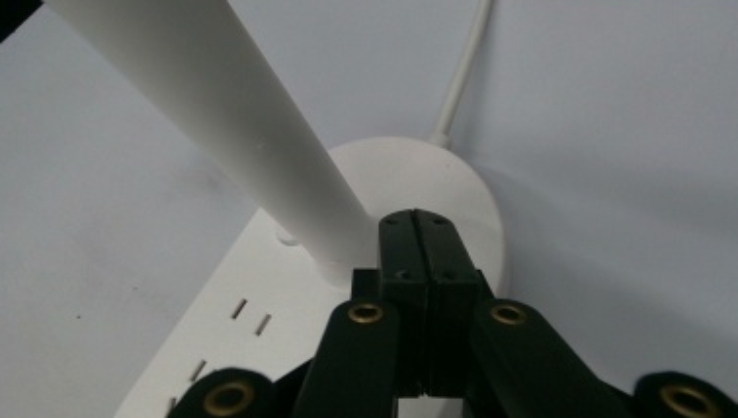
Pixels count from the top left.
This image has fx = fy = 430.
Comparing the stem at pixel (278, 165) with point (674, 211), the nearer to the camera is the stem at pixel (278, 165).
